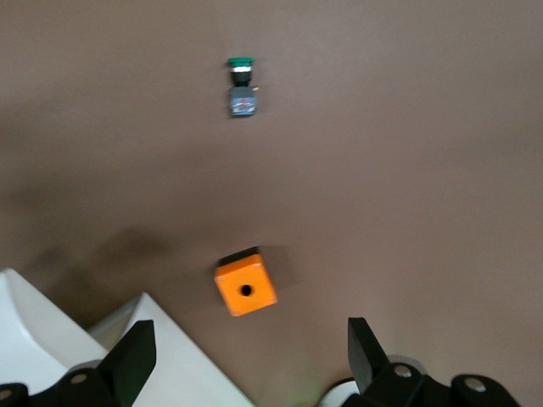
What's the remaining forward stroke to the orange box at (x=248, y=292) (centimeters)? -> 35cm
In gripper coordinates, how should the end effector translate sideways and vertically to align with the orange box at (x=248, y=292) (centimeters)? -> left by 3cm and down by 12cm
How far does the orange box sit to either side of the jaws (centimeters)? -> left by 3cm
